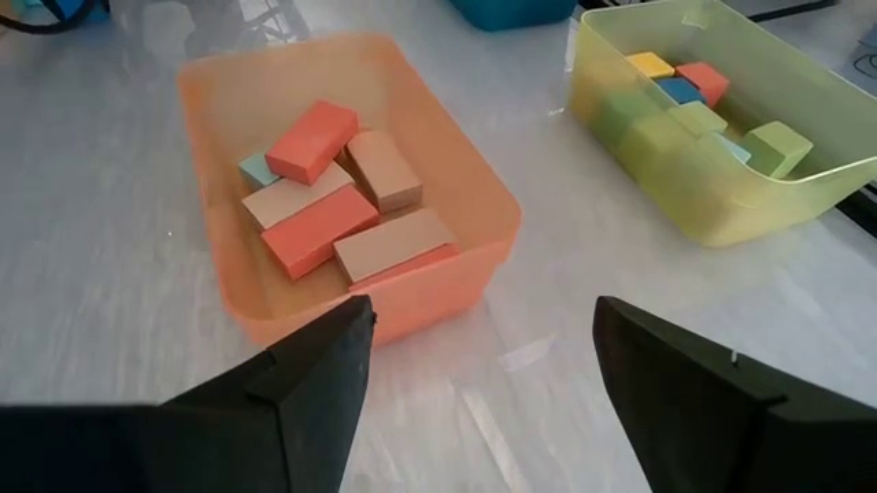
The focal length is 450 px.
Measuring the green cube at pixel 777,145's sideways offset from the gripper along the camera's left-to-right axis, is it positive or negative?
positive
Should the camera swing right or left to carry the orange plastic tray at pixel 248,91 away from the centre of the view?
right
